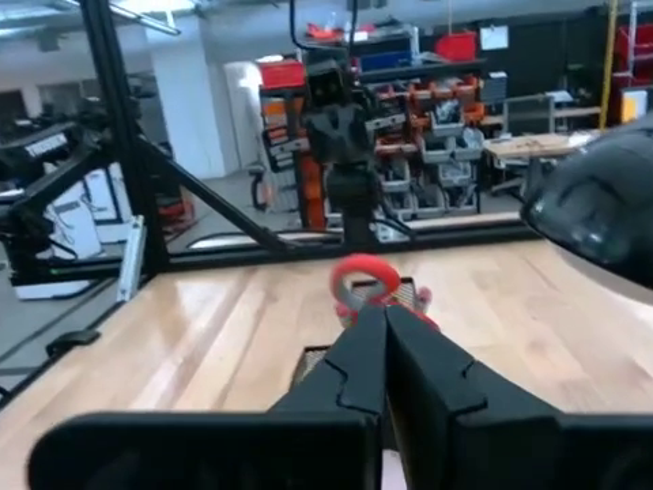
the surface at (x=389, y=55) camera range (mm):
3120
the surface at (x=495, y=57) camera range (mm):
3440
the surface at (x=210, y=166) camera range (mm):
4868
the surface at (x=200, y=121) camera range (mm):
4765
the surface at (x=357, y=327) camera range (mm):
89
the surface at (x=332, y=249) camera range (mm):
728
